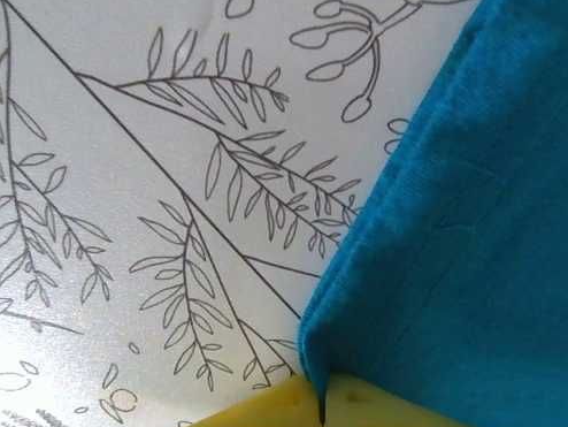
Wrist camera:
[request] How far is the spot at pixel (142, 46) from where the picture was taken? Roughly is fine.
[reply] 3 in
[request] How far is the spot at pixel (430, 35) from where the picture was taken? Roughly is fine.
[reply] 3 in
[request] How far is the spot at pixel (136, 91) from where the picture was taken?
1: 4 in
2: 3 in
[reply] 2
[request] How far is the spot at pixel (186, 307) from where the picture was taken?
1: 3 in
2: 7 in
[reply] 1
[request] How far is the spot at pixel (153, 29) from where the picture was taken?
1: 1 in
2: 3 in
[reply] 2
